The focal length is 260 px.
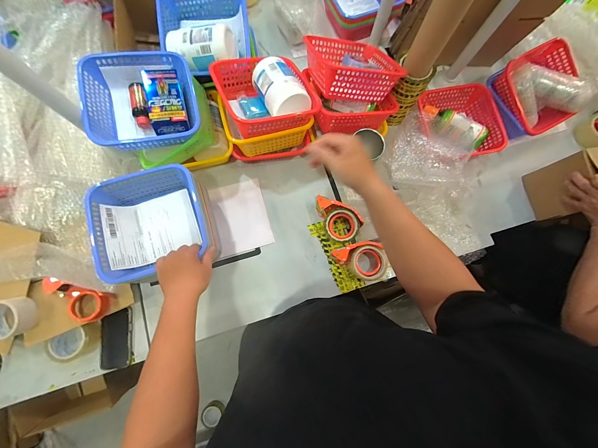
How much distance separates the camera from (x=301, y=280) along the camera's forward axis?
74.4 cm

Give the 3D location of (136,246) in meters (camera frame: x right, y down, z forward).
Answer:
(-0.381, 0.052, 0.620)

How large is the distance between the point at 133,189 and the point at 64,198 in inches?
8.58

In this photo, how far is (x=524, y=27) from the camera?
783 mm

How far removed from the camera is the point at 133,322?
0.703 m

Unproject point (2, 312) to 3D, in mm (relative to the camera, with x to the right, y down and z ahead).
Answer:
(-712, 213, 637)

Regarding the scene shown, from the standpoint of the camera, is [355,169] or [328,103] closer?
[355,169]

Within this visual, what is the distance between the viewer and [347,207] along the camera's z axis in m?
0.721

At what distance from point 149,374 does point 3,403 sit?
63.9cm

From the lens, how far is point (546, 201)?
728 mm

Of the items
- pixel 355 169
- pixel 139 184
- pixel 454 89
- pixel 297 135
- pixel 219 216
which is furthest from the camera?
pixel 454 89

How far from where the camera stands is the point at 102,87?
0.616m

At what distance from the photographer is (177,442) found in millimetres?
321

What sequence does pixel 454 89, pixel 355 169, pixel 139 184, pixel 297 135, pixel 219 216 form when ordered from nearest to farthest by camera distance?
pixel 355 169
pixel 139 184
pixel 297 135
pixel 219 216
pixel 454 89

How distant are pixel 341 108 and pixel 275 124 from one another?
0.232 m

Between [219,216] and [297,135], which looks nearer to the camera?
[297,135]

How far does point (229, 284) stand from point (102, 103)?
0.527m

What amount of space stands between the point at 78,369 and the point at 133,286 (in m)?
0.248

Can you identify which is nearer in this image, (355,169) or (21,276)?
(355,169)

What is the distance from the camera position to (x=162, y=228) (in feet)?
2.081

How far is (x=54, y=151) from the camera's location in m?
0.666

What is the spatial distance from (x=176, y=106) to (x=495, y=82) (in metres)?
0.925

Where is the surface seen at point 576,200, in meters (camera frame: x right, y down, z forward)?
(0.669, -0.058, 0.629)
